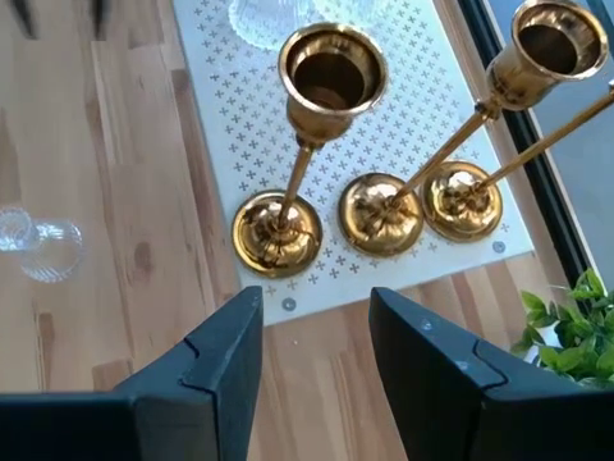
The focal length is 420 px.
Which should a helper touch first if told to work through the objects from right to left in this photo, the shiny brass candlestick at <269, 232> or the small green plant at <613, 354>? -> the small green plant
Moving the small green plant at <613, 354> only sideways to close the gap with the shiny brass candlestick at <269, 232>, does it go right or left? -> left
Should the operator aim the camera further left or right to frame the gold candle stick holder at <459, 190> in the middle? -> right
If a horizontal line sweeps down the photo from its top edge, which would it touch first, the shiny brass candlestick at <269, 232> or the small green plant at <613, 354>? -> the shiny brass candlestick
